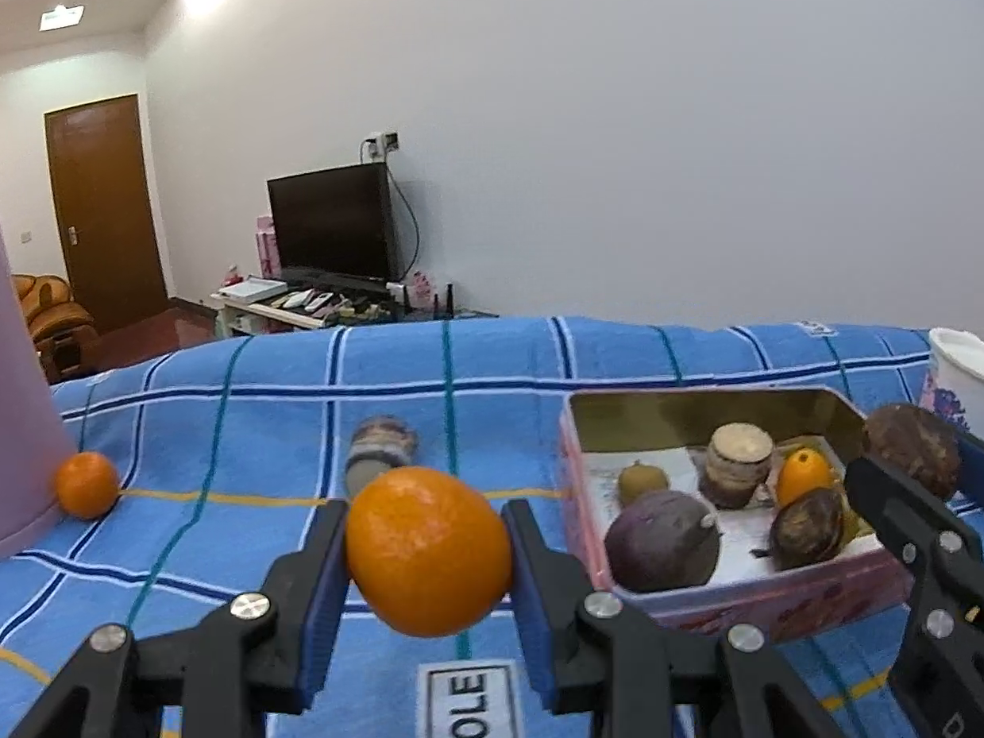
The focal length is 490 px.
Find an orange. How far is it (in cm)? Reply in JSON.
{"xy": [429, 549], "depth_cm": 9.2}
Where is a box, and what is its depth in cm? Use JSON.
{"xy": [614, 426], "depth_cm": 27.7}
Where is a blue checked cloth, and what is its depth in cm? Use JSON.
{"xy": [225, 423], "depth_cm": 31.0}
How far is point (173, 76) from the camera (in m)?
2.74
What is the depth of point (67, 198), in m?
3.04
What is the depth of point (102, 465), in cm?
26.8
